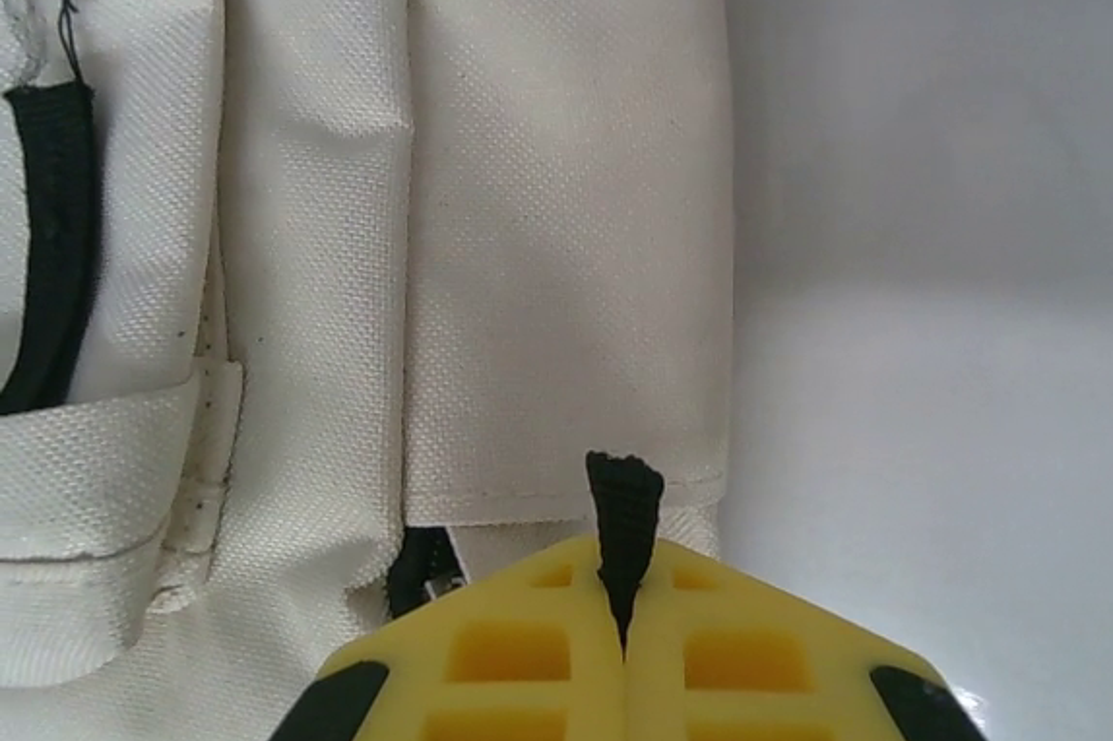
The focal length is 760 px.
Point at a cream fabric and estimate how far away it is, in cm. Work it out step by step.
Pixel: (472, 299)
Opposite edges: (99, 307), (730, 307)
Size in the image = 730 − 99 = 631 px
True size ≈ 9.4 cm
Depth = focal length × true size / size in the image = 760 × 9.4 / 631 = 11.3 cm
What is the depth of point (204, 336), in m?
0.113
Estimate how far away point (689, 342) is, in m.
0.125
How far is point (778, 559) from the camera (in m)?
0.142
